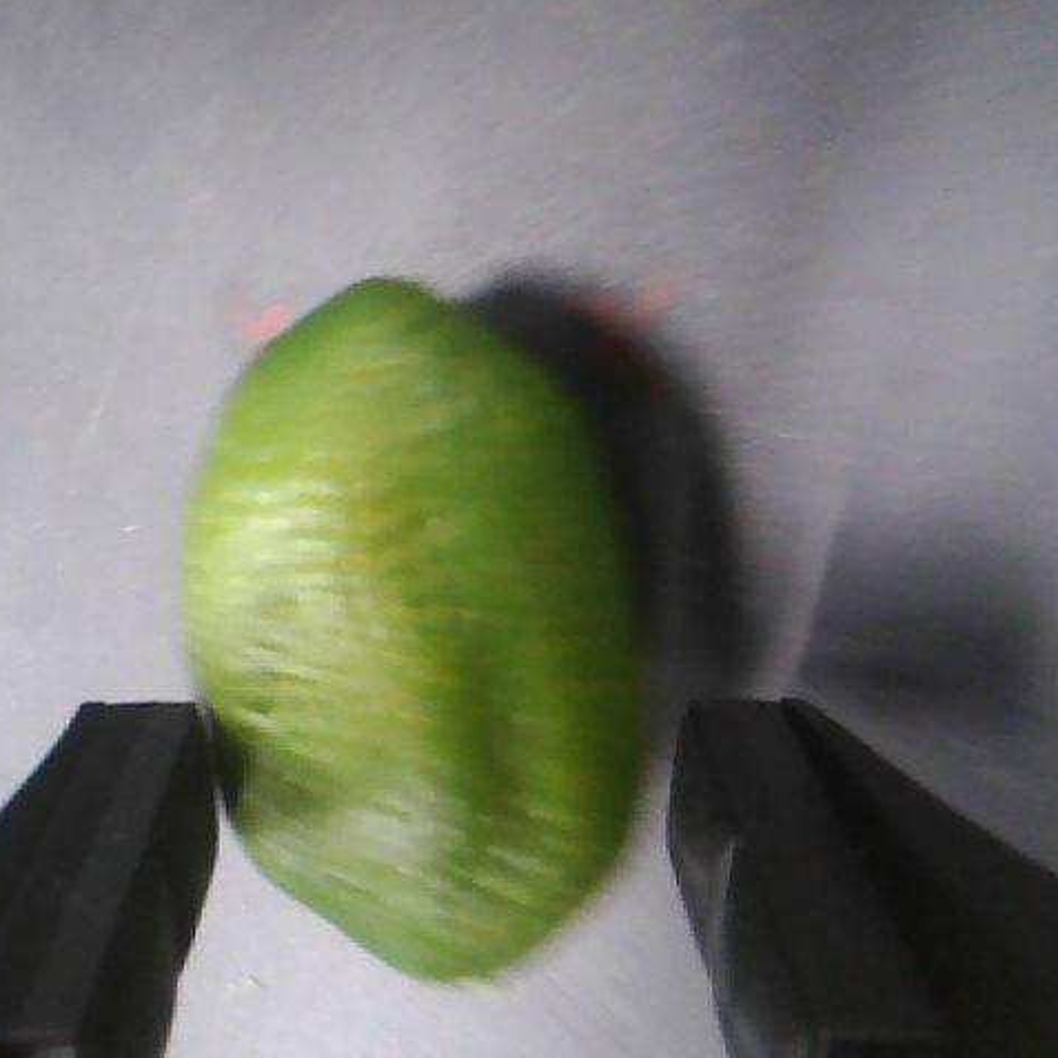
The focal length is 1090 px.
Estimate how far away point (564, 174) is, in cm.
14.4
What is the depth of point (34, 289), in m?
0.18
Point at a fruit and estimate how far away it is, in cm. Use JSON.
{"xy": [409, 597], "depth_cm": 10.8}
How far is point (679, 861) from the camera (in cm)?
11.0
